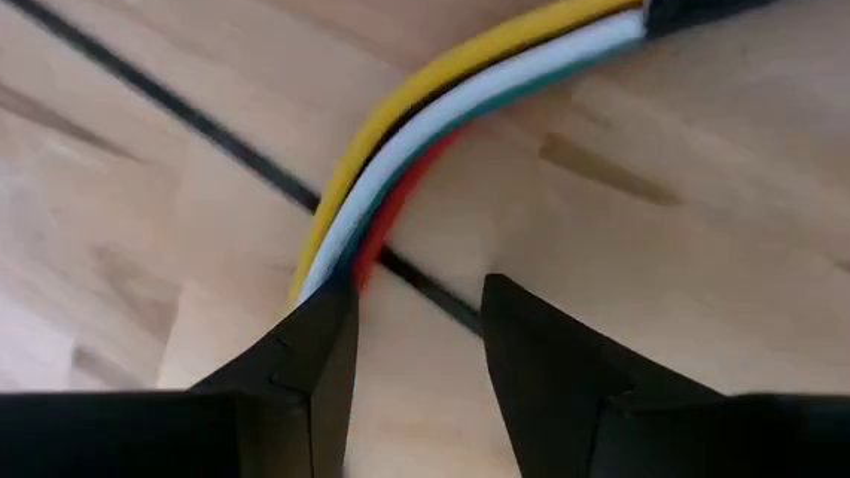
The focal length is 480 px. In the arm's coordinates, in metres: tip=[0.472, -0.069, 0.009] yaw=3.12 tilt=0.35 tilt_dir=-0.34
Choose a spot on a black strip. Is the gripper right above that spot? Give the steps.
Black strip: at (296, 192)
Going straight down, the gripper lands at: (429, 299)
Error right in the image ≈ -0.031 m
Error up in the image ≈ 0.023 m
Image right, in the arm's axes = (cos(yaw), sin(yaw)) = (cos(3.12), sin(3.12)) = (-1.000, 0.022)
Image up, in the arm's axes = (-sin(yaw), cos(yaw)) = (-0.022, -1.000)
Move = error right · image right + error up · image up = -0.031 · (-1.000, 0.022) + 0.023 · (-0.022, -1.000) = (0.030, -0.024) m
Target = tip + move = (0.472, -0.069) + (0.030, -0.024) = (0.502, -0.093) m
Length of the move = √(0.030² + (-0.024)²) = 0.038 m
Lined up (within 0.02 m)? 0.038 ≥ 0.02, so no
